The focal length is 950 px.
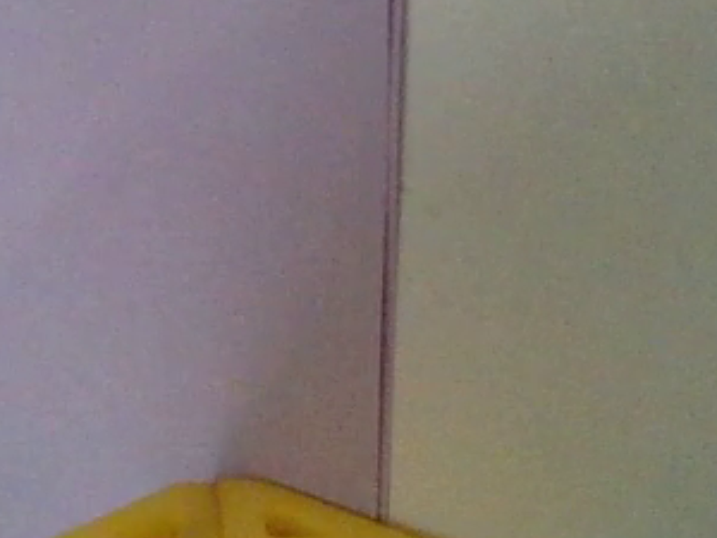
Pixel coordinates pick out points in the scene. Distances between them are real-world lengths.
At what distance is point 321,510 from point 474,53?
0.042 metres

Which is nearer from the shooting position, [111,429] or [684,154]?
[684,154]

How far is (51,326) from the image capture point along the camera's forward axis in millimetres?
100

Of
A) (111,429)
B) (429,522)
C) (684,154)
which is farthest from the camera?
(111,429)

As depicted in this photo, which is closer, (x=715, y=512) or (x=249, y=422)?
(x=715, y=512)

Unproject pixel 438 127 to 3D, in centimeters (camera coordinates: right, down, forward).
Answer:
(0.5, -1.0, 6.7)

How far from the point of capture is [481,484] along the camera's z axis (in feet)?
0.244

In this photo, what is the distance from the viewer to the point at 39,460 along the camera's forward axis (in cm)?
10.8

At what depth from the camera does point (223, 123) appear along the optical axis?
3.07 inches

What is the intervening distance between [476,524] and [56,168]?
0.051 meters

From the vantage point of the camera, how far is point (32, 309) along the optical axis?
10.1 centimetres

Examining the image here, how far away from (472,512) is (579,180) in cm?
2.8

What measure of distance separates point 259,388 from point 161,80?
29 millimetres

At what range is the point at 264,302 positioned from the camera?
81 millimetres

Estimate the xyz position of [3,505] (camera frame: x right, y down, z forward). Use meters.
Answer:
(-0.044, 0.030, 0.116)

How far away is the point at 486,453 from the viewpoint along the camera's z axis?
73 millimetres

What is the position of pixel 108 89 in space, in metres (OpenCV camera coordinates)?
(-0.023, -0.017, 0.084)

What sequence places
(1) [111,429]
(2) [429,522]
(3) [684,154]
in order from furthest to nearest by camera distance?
(1) [111,429] → (2) [429,522] → (3) [684,154]

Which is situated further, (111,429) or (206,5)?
(111,429)

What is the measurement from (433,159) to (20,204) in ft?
0.165

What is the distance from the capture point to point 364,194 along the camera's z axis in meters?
0.072

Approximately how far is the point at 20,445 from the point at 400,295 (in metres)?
0.060

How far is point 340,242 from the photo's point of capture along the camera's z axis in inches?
2.94
